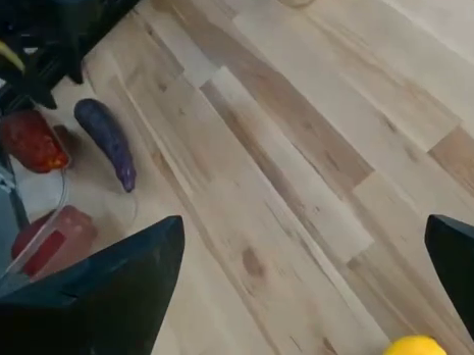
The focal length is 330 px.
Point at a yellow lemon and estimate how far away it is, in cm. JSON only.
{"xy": [420, 341], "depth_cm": 24.3}
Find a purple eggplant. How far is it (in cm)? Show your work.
Position in the image: (94, 116)
Edges: (101, 148), (123, 133)
Size in the image = √((123 − 101)² + (148 − 133)²) = 27 px
True size ≈ 3.4 cm
Distance from the camera = focal length × true size / size in the image = 330 × 3.4 / 27 = 41.6 cm
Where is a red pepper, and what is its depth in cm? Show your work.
Position in the image: (31, 142)
Edges: (12, 114), (48, 172)
Size in the image = √((48 − 12)² + (172 − 114)²) = 68 px
True size ≈ 8.7 cm
Distance from the camera = focal length × true size / size in the image = 330 × 8.7 / 68 = 42.2 cm
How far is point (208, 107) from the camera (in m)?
0.410
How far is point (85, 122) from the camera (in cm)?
43.8
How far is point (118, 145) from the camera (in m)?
0.423
